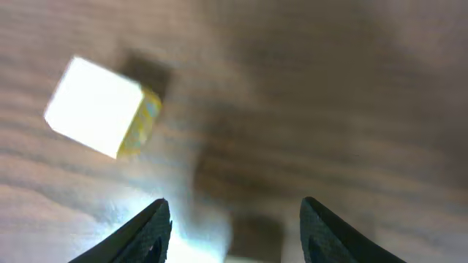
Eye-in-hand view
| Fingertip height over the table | 34 millimetres |
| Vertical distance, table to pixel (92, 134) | 30 millimetres |
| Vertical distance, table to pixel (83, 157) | 0 millimetres |
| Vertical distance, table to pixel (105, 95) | 31 millimetres |
